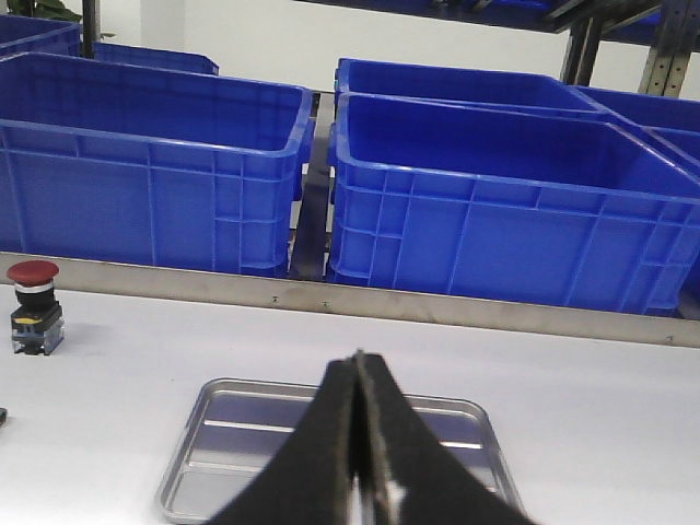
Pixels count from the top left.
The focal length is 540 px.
Prompt: left/right + up/down from the gripper's centerline to the silver-grey tray at (x=242, y=421)
Round it.
Response: Left: 0.09 m, down: 0.20 m

Prompt: Depth to the silver-grey tray at (x=242, y=421), please. Round it.
Response: 0.42 m

